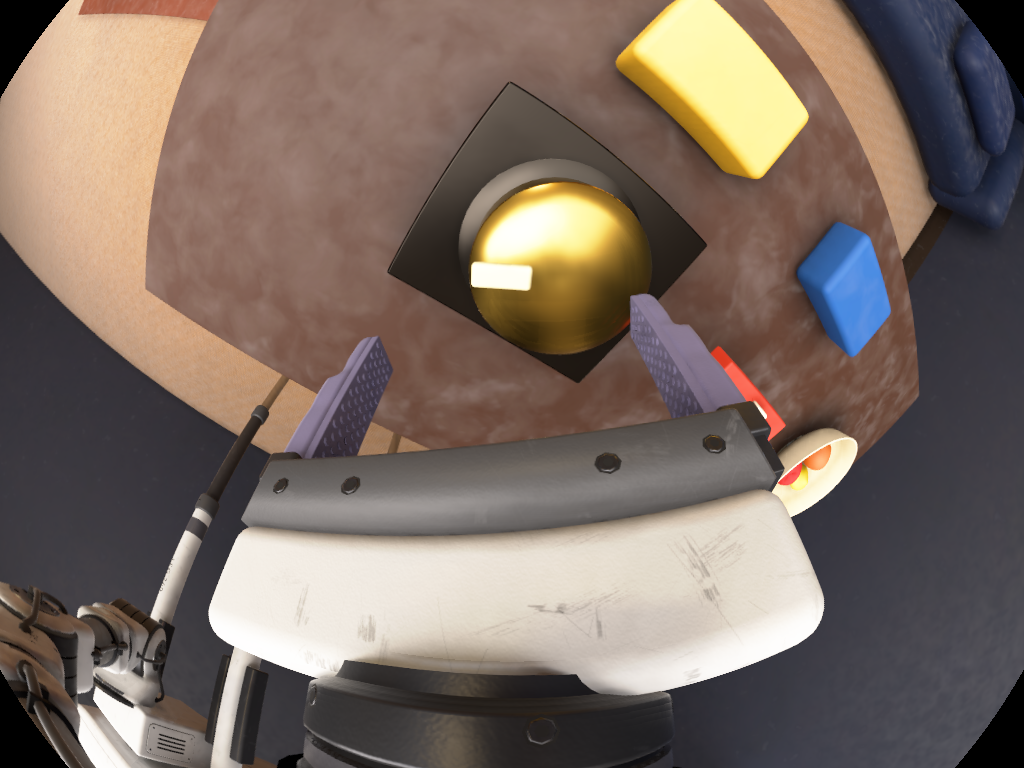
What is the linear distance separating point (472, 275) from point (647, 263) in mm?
85

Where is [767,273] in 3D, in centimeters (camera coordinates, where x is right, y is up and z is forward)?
(23.3, 10.1, 25.3)

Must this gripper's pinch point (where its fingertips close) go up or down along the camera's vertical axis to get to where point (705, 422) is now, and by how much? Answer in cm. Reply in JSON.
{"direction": "down", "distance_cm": 2.9}

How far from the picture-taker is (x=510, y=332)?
0.582 feet

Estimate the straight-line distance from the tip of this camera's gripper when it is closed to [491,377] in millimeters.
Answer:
172

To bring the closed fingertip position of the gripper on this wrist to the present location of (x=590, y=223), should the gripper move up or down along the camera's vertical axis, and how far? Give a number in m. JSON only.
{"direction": "up", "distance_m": 0.049}

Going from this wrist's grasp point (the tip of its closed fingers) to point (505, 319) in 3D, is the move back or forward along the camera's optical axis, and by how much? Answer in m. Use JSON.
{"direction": "forward", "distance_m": 0.019}

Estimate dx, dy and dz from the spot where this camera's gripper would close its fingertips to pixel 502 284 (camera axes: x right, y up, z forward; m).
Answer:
(-0.001, 0.023, 0.005)

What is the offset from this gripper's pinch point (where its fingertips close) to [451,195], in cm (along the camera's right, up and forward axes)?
(-3.1, 8.6, 3.0)

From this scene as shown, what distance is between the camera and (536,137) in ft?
0.529

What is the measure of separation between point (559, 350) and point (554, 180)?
0.087m

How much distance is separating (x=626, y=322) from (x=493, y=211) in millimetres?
88

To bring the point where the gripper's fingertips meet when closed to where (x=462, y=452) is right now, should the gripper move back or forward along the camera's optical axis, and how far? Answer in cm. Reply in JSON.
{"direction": "back", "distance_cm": 8.3}

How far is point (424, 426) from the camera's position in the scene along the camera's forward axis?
35.8 cm

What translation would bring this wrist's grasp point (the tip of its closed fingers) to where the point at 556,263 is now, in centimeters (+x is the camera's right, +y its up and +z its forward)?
(2.4, 3.3, 0.2)

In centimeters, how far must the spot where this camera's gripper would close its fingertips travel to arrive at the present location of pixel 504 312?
2.1

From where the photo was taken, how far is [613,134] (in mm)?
196

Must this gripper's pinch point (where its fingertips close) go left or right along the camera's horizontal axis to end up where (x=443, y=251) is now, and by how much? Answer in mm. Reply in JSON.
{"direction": "left", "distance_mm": 38}

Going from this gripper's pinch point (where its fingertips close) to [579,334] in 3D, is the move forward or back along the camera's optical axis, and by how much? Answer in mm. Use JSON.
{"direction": "forward", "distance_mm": 25}

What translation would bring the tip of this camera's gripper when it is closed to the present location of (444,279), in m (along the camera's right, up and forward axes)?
(-0.039, 0.044, 0.062)
